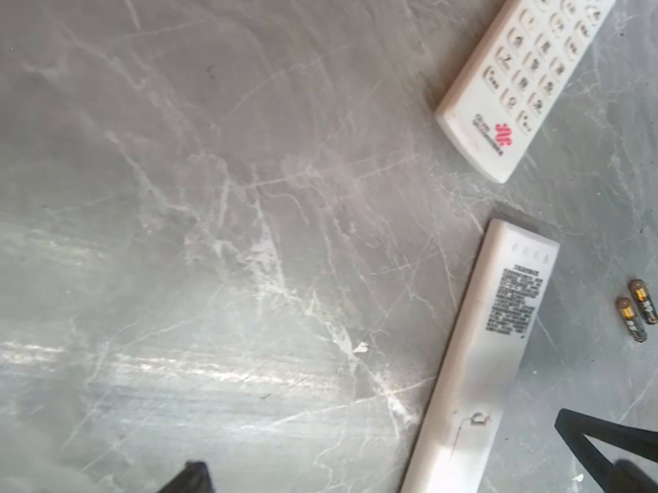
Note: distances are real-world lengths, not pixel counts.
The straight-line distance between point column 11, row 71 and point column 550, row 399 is 329 millimetres.
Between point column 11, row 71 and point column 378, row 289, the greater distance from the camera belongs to point column 378, row 289.
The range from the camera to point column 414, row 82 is 192 millimetres.
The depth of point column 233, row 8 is 167 millimetres.
